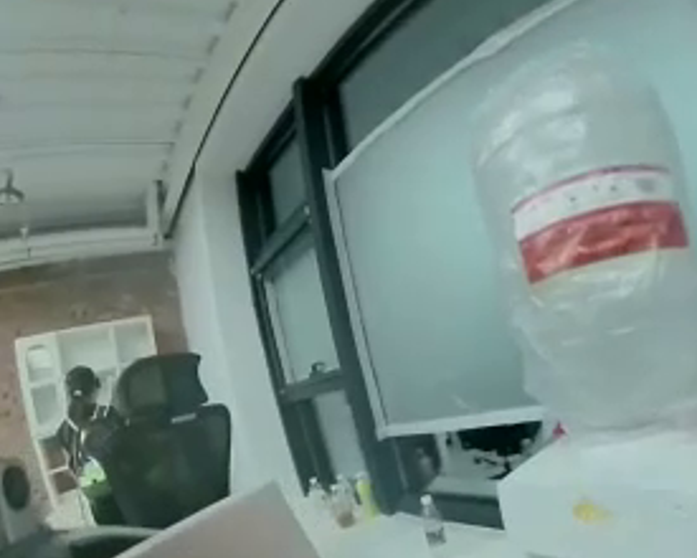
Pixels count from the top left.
Weighing point 543,292 against point 160,249 for camera distance, the nearer is point 543,292.
The depth of point 454,67 is 1.29 m.
Taking depth into account, the dispenser seen at 645,508 and point 454,67 are 1.41 m apart.
The camera is separated from the dispenser seen at 645,508 by 0.23 m.
Looking through the camera, point 409,150 is about 1.47 m away.
